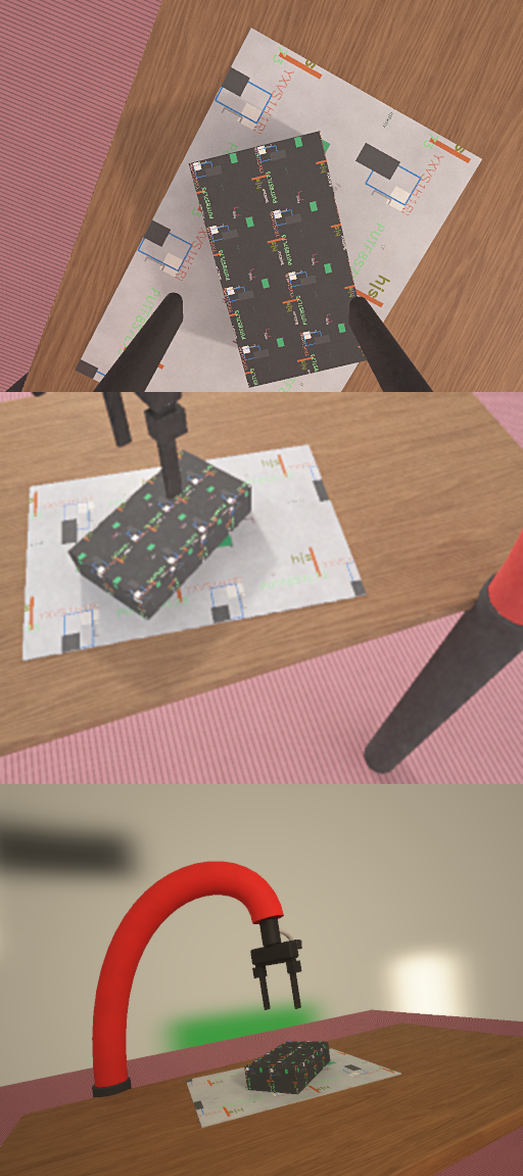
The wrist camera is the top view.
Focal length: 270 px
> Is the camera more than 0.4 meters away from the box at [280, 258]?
nope
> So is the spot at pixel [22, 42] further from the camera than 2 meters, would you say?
nope
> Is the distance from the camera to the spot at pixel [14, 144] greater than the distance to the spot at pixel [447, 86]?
yep
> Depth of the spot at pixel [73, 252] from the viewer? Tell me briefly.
Somewhere near 0.307 meters.
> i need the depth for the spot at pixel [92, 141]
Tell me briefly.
1.095 meters.
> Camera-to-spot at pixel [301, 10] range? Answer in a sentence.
The spot at pixel [301, 10] sits about 0.285 meters away.
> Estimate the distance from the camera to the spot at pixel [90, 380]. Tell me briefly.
Around 0.321 meters.
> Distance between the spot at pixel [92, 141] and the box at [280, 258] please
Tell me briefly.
Approximately 1.129 meters.
